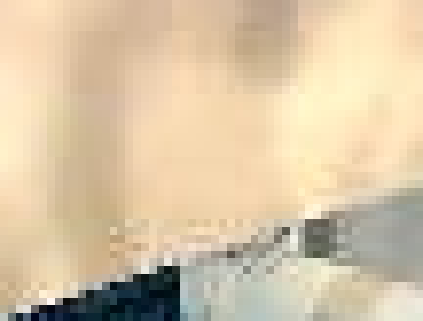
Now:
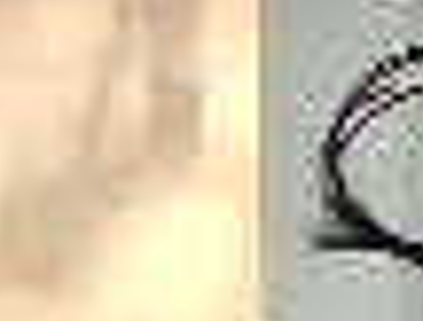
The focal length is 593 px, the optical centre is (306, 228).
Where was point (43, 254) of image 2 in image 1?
[239, 44]
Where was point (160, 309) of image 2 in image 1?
[368, 119]
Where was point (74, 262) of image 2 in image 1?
[274, 56]
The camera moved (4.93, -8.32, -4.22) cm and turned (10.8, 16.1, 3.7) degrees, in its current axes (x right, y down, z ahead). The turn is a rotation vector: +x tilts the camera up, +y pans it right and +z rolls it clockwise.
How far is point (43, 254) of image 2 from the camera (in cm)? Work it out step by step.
In image 1: (239, 44)
Lens distortion: too large to triangulate
Depth by eye ≈ 48.1 cm
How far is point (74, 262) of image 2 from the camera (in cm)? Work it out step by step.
In image 1: (274, 56)
Lens distortion: too large to triangulate
Depth by eye ≈ 51.5 cm
